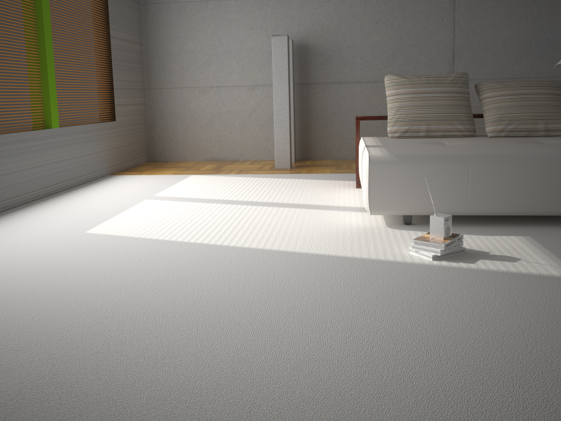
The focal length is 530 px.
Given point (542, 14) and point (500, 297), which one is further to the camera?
point (542, 14)

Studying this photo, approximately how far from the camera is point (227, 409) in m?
1.67

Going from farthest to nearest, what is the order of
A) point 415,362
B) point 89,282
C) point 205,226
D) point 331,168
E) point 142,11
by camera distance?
point 142,11
point 331,168
point 205,226
point 89,282
point 415,362

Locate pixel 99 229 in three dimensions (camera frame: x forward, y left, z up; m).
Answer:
(3.93, 1.33, -0.14)

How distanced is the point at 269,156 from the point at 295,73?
1251 millimetres

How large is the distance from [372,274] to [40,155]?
3.76m

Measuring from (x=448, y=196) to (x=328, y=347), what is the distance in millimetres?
1980

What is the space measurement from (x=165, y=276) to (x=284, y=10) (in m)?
5.50

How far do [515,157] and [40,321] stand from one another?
301 cm

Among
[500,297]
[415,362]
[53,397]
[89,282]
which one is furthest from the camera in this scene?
[89,282]

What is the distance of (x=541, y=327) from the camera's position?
216 cm

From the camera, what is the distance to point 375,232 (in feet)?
12.0

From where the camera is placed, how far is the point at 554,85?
4.84 m

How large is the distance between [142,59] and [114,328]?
6.20m

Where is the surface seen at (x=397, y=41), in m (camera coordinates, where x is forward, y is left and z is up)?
(7.23, -1.63, 2.33)

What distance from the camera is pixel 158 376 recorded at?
73.5 inches

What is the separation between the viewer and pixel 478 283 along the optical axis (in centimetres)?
264

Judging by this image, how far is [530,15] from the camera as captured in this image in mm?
6954

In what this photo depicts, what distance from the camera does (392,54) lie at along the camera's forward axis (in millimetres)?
7270

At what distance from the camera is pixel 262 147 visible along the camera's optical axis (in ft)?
25.5

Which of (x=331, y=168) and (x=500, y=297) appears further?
(x=331, y=168)

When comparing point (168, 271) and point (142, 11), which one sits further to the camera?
point (142, 11)

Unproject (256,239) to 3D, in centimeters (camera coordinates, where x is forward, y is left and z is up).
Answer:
(354, 16, -19)
